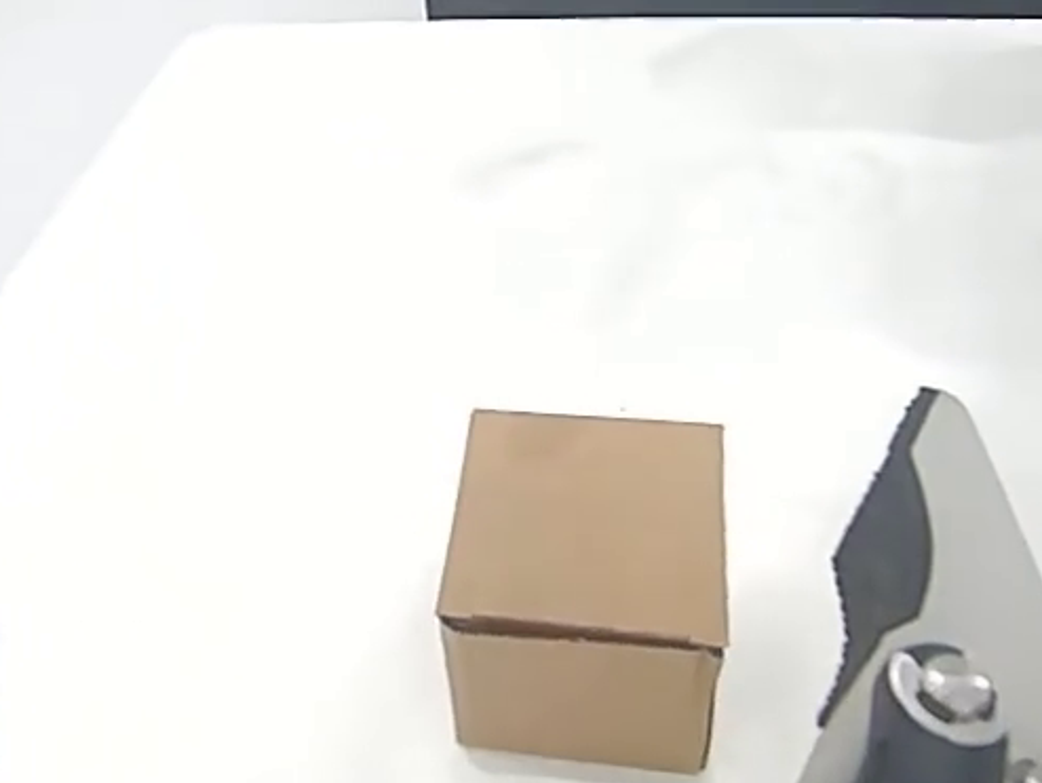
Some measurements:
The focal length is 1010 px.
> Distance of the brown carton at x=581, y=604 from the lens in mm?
285
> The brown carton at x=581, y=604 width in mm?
79
